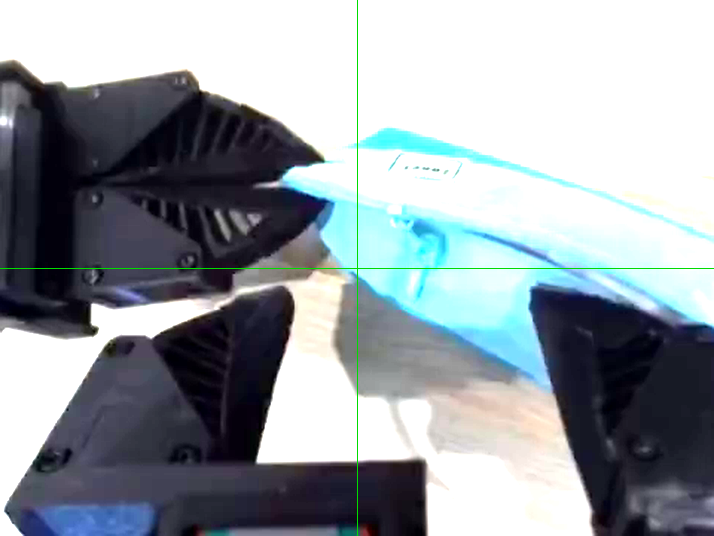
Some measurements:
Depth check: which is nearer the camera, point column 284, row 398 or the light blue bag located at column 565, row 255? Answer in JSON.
{"result": "light blue bag located at column 565, row 255"}
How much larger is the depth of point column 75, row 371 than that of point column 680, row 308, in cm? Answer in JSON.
{"result_cm": 18}
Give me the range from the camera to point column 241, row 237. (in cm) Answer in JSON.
{"result_cm": 22}
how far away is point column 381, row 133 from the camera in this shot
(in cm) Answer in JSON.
{"result_cm": 27}
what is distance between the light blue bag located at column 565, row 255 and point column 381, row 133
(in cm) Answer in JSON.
{"result_cm": 12}
